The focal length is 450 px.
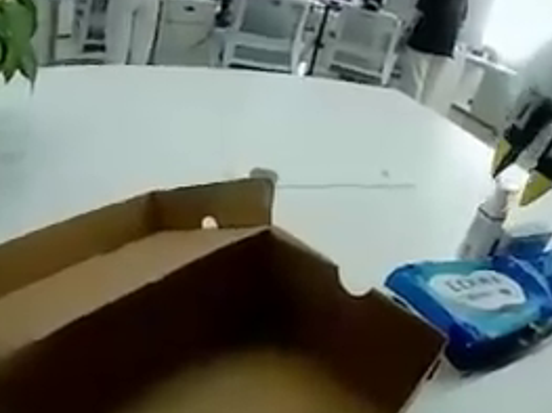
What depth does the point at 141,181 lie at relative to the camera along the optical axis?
529mm

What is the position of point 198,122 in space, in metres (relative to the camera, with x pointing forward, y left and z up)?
(0.728, 0.131, 0.141)

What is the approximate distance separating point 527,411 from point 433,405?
0.098 meters

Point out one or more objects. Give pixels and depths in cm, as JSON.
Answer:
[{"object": "open box", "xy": [126, 372], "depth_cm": 26.4}]

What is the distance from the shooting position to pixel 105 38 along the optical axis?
2.466m

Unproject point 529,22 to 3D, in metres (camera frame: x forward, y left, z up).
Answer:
(3.960, -2.700, 2.095)

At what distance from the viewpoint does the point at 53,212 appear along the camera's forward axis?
43.8cm

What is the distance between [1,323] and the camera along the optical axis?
23.0 centimetres

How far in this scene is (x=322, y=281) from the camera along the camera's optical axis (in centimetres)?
30.3

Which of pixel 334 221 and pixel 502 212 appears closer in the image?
pixel 502 212

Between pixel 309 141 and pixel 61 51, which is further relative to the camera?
pixel 61 51

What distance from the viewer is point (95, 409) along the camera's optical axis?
0.251 metres

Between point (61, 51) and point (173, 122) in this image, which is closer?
point (173, 122)

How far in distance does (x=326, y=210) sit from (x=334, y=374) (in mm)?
269

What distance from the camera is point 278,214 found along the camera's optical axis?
522mm

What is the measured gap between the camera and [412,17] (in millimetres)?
3204

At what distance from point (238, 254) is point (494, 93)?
4.457m

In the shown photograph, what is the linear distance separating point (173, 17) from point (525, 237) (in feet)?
8.904
